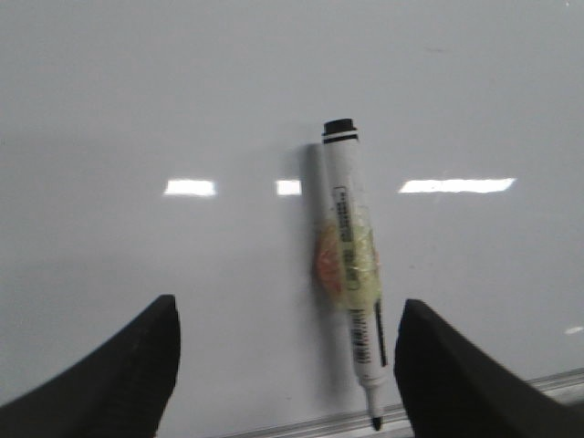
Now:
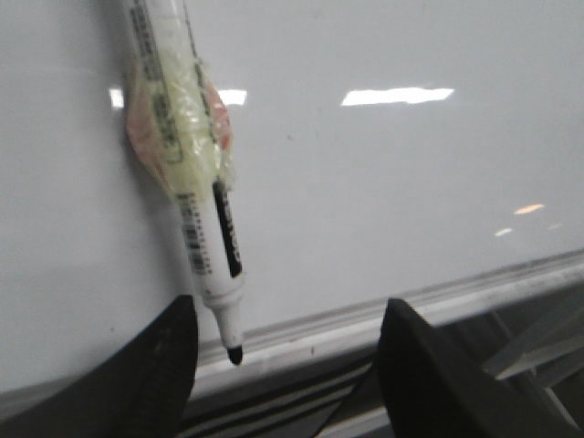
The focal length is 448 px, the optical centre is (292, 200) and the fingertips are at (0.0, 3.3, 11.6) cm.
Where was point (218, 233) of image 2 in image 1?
[376, 336]
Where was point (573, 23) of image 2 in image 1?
out of view
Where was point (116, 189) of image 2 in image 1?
[302, 301]
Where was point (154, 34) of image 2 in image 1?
[351, 216]
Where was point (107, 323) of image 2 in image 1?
[287, 393]
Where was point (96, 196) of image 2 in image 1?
[290, 305]
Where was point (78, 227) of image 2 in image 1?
[278, 325]
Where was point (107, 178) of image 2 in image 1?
[298, 294]
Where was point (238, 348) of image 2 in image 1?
[379, 418]
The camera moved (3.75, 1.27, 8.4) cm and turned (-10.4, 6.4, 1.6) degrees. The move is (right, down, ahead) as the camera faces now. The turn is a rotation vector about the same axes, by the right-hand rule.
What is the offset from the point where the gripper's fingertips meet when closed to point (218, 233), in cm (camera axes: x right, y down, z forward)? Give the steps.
Same point in image 1: (376, 336)
Lens distortion: small
With the camera's turn undone = (376, 336) rotated by (10.4, -6.4, -1.6) degrees = (325, 248)
Parallax in x = 325 - 218 = 107 px
Pixels from centre = 325 - 292 = 33 px
Depth = (focal length × move right - pixels from centre × move ahead) / parallax = (448 × 3.75 - 33 × 8.4) / 107 = (1680 - 277.2) / 107 = 1402.8 / 107 = 13.1 cm
Right of the camera = (x - centre x) × depth / focal length = (218 - 292) × 13.1 / 448 = -2.2 cm
Down from the camera = (y - centre y) × depth / focal length = (233 - 200) × 13.1 / 448 = 1.0 cm
From the fingertips = (right, down, depth) - fingertips = (-2.2, 1.0, 13.1) - (0.0, 3.3, 11.6) = (-2.2, -2.3, 1.5) cm
Between the fingers? no
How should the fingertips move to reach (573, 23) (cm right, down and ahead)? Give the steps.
Same point in image 1: out of view, so can't triangulate
Depth ≈ 21.6 cm
Right of the camera ≈ 13.4 cm
Down from the camera ≈ -8.5 cm
From the fingertips = (right, down, depth) - fingertips = (13.4, -8.5, 21.6) - (0.0, 3.3, 11.6) = (13.4, -11.8, 10.0) cm
Between the fingers? no
